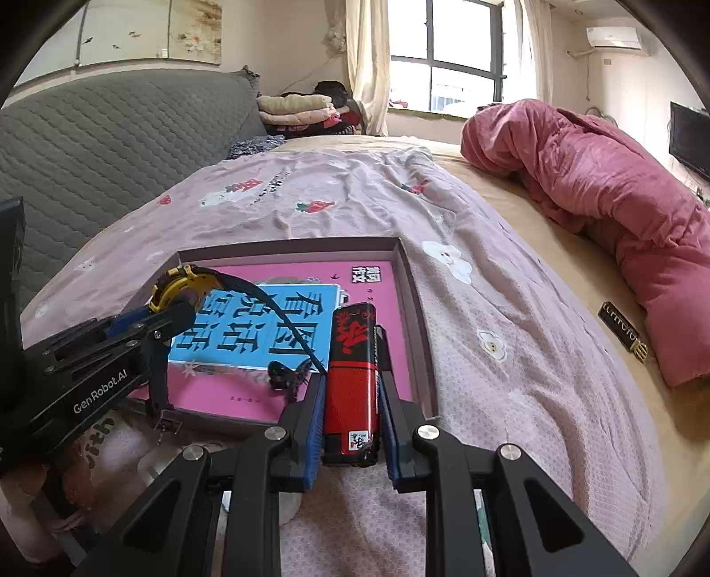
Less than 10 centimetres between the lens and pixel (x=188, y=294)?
No.

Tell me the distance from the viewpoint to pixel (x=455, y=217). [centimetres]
42.1

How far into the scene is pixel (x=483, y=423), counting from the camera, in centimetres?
15.6

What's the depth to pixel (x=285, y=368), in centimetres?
18.7

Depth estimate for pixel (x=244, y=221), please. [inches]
17.3

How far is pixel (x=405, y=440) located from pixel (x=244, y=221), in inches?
18.3

